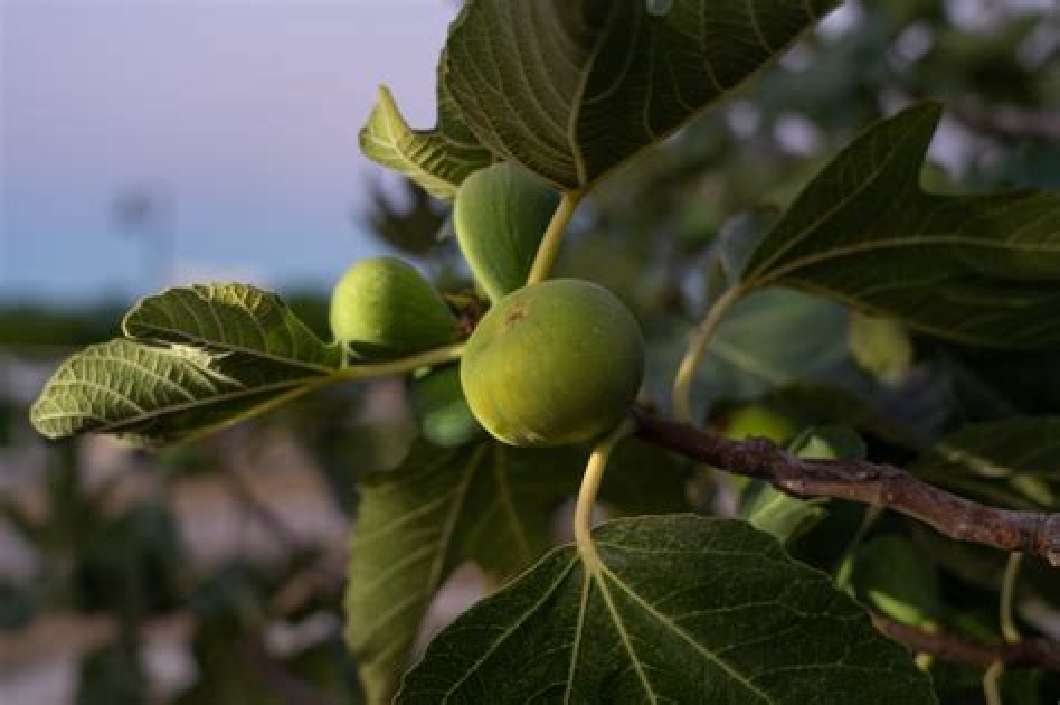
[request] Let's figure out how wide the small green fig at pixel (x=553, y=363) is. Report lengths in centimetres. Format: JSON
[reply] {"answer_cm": 4.0}
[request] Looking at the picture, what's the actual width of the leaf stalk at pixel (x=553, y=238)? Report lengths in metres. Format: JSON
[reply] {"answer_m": 0.004}
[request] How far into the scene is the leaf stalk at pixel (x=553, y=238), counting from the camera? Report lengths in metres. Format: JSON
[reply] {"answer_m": 0.435}
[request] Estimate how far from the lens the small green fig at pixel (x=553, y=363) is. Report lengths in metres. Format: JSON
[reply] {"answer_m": 0.395}
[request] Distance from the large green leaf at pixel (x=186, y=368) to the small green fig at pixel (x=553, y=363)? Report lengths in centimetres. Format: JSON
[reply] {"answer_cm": 10.4}
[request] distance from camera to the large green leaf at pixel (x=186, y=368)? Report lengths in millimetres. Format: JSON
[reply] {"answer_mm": 450}
